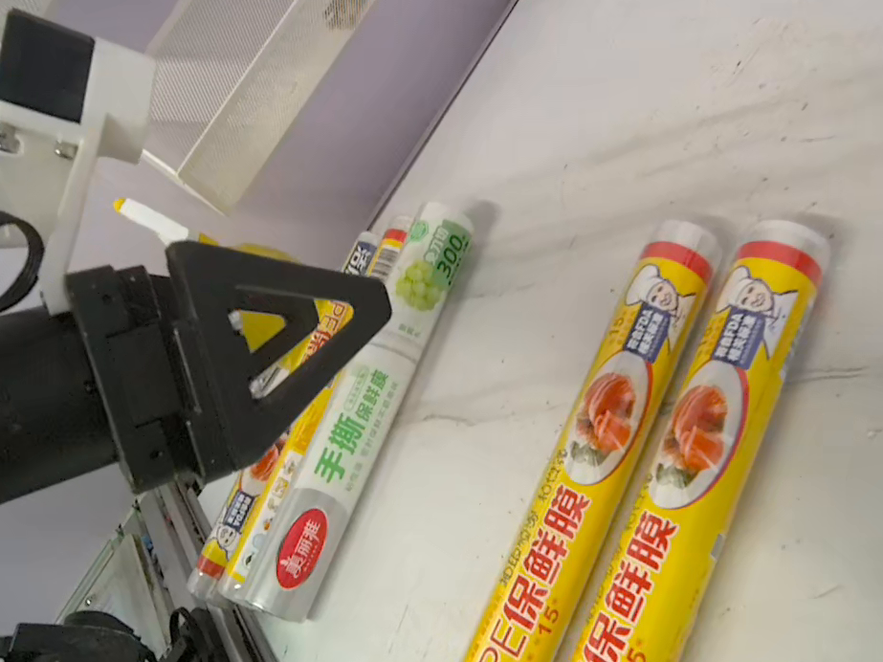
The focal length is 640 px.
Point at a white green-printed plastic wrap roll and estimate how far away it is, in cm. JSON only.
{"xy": [293, 550], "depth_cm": 43.5}
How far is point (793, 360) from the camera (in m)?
0.317
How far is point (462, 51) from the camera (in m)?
0.756
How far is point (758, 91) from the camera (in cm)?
40.9
